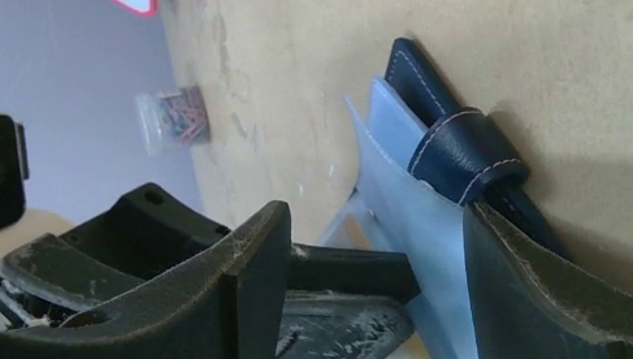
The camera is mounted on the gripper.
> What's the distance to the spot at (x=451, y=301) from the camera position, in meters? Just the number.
0.172
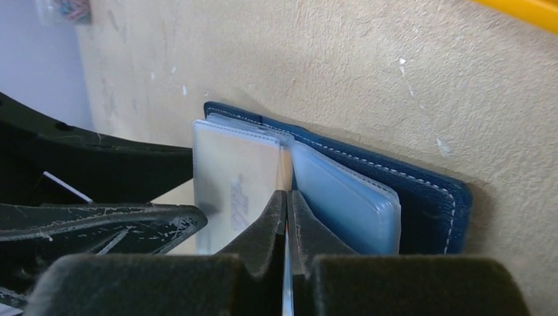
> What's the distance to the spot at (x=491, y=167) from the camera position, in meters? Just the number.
0.083
